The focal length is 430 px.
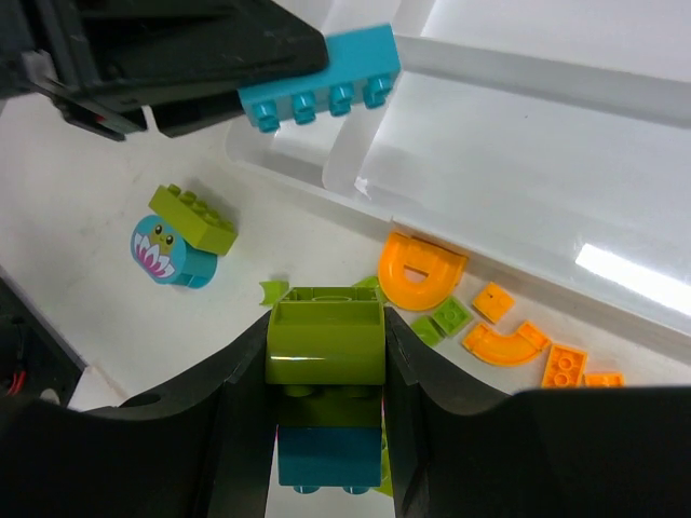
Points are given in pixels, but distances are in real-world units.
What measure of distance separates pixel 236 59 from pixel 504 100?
0.161 meters

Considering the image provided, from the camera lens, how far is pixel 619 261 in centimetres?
20.7

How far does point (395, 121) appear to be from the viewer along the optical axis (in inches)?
10.66

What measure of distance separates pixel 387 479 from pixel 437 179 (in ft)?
0.569

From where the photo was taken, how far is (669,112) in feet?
0.665

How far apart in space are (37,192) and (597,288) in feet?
1.700

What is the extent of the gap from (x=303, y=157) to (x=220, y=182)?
7.8 cm

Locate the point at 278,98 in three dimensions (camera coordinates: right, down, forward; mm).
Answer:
(-27, -62, 163)

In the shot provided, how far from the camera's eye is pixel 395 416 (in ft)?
0.311

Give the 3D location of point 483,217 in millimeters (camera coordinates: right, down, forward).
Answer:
(76, -25, 238)

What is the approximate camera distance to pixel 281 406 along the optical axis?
12.3 cm

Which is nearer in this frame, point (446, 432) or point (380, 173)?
point (446, 432)

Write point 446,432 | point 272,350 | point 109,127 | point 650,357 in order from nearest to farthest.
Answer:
point 446,432 < point 272,350 < point 109,127 < point 650,357

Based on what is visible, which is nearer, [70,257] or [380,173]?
[380,173]

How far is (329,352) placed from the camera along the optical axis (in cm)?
11.3

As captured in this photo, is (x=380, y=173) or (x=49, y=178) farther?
(x=49, y=178)

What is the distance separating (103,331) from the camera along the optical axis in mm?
365

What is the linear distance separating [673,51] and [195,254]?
30.2 centimetres

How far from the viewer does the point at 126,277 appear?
36.4 cm

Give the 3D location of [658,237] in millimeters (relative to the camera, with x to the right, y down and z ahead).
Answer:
(148, -12, 201)

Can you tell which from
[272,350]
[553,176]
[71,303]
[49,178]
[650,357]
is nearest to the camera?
[272,350]

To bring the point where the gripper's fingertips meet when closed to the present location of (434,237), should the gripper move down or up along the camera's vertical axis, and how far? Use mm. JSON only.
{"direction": "up", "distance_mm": 32}

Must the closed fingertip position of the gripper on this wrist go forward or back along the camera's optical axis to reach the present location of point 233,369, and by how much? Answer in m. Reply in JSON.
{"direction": "back", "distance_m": 0.057}

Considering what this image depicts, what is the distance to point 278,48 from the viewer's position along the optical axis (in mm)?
152

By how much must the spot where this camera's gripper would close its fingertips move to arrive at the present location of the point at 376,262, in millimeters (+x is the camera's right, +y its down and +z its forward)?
(23, -19, 117)

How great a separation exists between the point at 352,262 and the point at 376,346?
0.527ft

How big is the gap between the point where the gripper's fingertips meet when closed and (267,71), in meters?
0.091
